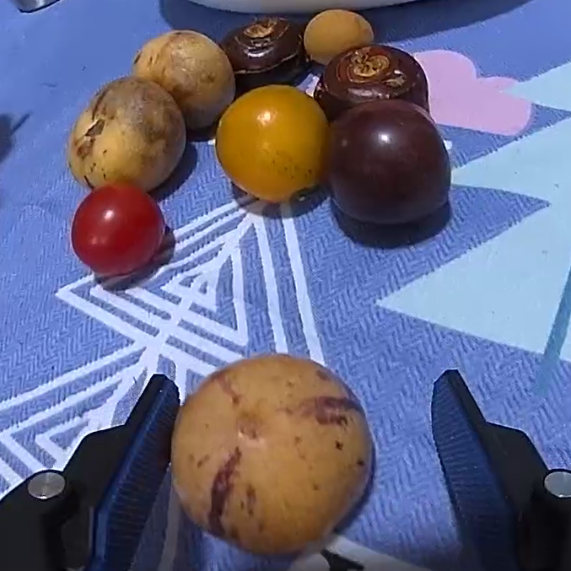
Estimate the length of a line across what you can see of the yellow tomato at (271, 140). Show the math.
Physical size ≈ 3.7 cm
Endpoints: (271, 85), (271, 202)
Size in the image = 202 - 85 = 117 px
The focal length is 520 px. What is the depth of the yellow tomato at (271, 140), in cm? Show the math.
Depth = focal length · physical size / size in the image = 520 · 3.7 / 117 = 16.4 cm
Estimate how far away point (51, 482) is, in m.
0.07
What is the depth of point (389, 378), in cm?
13.1
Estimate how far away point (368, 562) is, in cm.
10.2
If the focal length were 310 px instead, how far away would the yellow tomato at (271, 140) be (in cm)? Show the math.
Depth = focal length · physical size / size in the image = 310 · 3.7 / 117 = 9.8 cm
